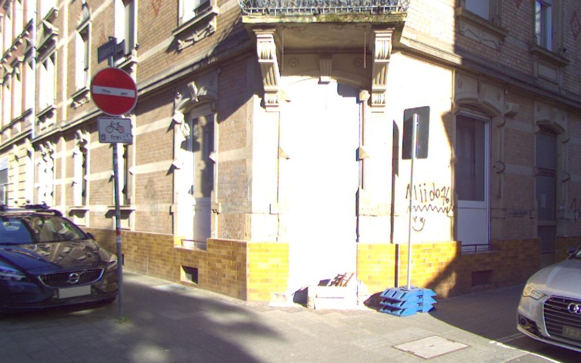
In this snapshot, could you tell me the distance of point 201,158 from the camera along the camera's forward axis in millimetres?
10619

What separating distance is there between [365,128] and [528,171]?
15.3 ft

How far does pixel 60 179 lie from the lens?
17.2m

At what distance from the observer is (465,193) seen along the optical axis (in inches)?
387

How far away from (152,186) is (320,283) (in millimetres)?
5156

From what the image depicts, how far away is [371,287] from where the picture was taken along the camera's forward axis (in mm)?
7702

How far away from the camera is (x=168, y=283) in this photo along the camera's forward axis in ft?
32.0

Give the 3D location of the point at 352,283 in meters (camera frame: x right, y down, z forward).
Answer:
(0.98, 1.55, 7.78)

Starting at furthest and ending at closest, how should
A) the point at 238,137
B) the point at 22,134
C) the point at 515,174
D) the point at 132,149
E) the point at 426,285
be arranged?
the point at 22,134, the point at 132,149, the point at 515,174, the point at 238,137, the point at 426,285

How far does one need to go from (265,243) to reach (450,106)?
3969 mm

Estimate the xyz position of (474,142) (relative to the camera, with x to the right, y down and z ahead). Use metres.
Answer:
(3.79, -0.77, 10.25)

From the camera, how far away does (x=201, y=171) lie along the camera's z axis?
10620 millimetres

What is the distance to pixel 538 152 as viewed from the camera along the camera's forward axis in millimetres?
10776

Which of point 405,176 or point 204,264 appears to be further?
point 204,264

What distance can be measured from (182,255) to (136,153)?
11.2 ft

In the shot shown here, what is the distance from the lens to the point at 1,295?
6490 millimetres

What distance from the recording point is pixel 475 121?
33.3ft

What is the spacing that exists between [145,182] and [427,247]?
6.69 m

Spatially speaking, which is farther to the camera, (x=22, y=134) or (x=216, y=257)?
(x=22, y=134)

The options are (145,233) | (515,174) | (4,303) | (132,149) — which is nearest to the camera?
(4,303)

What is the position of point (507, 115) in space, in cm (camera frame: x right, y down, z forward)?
(437, -127, 1003)

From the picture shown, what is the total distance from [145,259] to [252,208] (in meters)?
4.23

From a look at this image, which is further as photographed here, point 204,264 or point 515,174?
point 515,174
